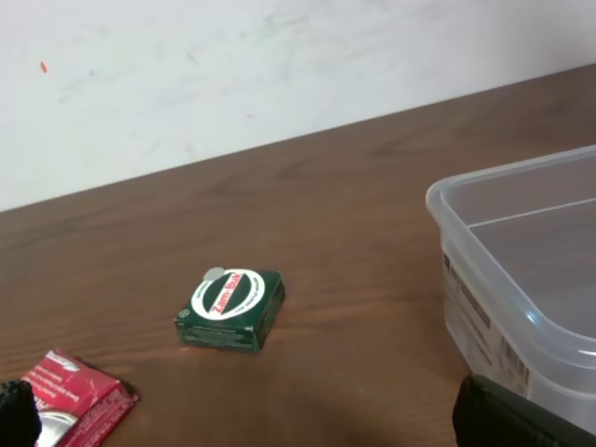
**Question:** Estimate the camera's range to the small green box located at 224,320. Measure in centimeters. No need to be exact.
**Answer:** Approximately 31 centimeters

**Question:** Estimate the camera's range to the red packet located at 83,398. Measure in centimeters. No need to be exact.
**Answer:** Approximately 27 centimeters

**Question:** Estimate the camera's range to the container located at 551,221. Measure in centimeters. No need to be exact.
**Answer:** Approximately 28 centimeters

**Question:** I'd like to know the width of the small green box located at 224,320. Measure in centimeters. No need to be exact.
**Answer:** Approximately 7 centimeters

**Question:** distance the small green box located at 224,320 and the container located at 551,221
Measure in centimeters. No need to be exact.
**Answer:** Approximately 22 centimeters

